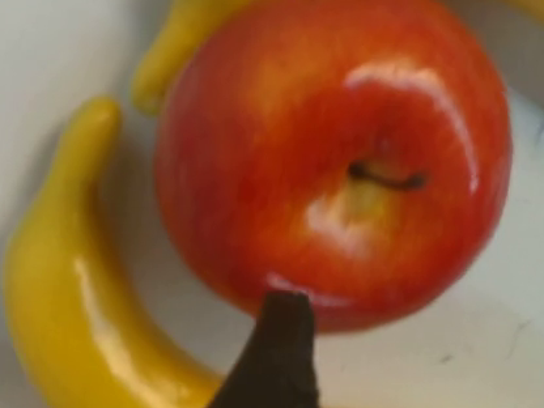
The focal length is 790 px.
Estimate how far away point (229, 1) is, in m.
0.191
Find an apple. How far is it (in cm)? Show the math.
Location: (332, 149)
Edges: (208, 283), (465, 26)
Span in pixels = √((465 - 208)² + (283 - 26)²) = 363 px
Actual span ≈ 7.5 cm
Distance = focal length × actual span / span in pixels = 790 × 7.5 / 363 = 16.3 cm
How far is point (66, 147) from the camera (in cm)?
20.5
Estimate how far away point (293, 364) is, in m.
0.087
